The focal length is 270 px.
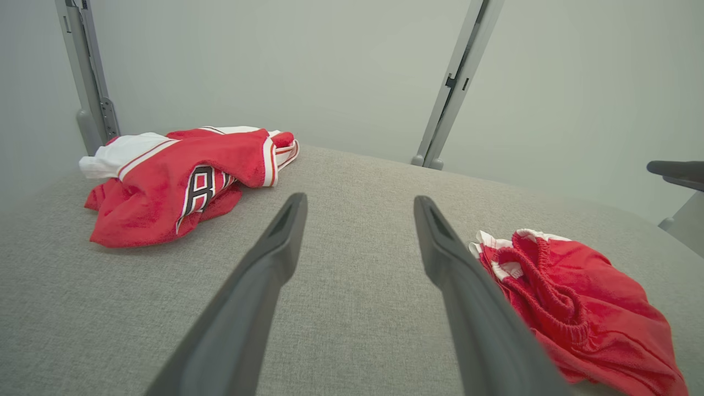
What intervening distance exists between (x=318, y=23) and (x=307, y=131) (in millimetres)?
292

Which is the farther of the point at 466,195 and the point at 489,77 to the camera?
the point at 489,77

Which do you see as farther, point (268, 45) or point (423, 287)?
point (268, 45)

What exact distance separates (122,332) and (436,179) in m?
0.436

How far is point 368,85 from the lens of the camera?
2.505 feet

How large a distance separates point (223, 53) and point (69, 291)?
698 millimetres

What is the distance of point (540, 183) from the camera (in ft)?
3.001

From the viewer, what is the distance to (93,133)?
0.682 meters

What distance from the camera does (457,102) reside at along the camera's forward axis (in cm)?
79.0

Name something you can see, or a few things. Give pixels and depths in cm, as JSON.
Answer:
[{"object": "shorts", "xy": [577, 308], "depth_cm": 21.7}, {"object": "jersey", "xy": [165, 182], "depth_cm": 23.6}]

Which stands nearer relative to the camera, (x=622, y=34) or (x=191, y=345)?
(x=191, y=345)

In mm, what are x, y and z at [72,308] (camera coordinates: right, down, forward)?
(-204, 88, 183)

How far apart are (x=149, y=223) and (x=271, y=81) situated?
0.628 metres

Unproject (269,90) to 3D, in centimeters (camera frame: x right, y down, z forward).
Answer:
(-23.5, -28.2, 76.6)

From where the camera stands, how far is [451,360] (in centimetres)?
20.9

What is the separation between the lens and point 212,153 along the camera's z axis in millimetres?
258

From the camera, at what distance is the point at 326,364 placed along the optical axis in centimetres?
19.0

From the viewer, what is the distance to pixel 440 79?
756 millimetres
